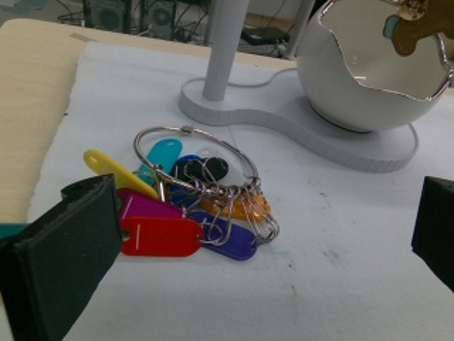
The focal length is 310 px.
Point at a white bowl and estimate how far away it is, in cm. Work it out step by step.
Location: (338, 60)
Endpoints: (309, 23), (427, 112)
Size in pixels = √((427 - 309)² + (112 - 23)²) = 148 px
Physical size ≈ 12.6 cm
Depth = focal length · physical size / size in pixels = 310 · 12.6 / 148 = 26.4 cm
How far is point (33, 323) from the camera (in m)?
0.055
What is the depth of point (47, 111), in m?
0.258
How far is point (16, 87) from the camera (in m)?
0.270
